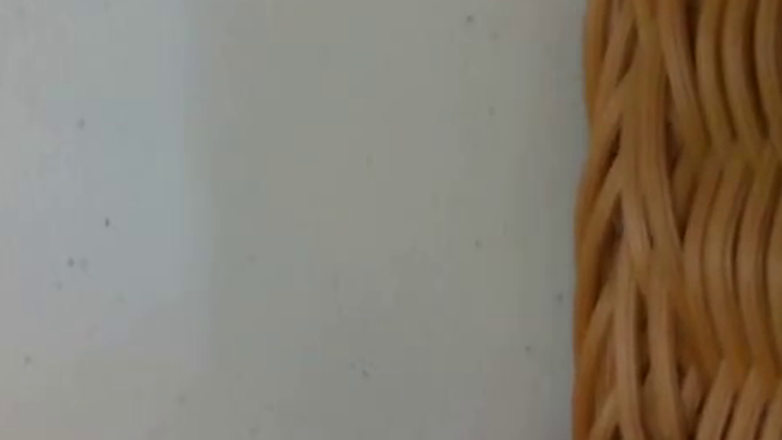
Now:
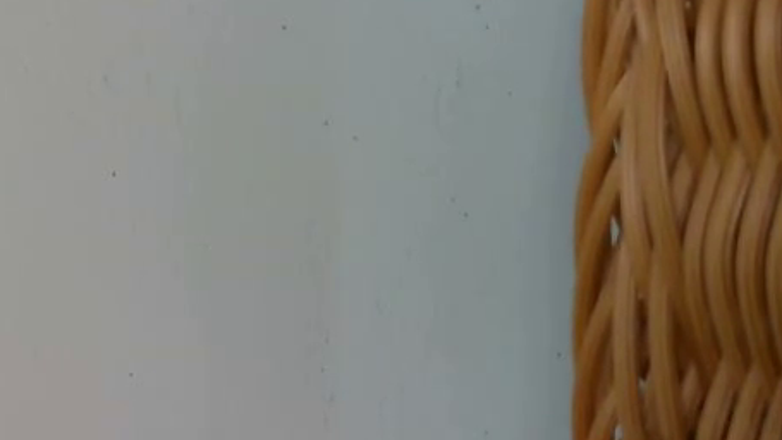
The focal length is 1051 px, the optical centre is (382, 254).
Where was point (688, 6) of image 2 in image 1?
moved
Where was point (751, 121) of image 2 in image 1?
moved
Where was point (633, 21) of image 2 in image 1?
moved
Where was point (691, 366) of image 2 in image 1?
moved
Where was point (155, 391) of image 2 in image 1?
out of view
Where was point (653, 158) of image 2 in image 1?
moved
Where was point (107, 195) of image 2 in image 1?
out of view
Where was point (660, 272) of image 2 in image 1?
moved
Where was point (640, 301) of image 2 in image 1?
moved
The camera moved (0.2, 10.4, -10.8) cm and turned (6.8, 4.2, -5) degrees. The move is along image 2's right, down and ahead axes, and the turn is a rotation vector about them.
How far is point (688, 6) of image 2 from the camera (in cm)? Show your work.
Match in image 1: it moved, so can't triangulate
Depth by eye: about 14.9 cm
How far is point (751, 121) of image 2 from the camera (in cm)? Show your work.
Match in image 1: it moved, so can't triangulate
Depth by eye: about 13.7 cm
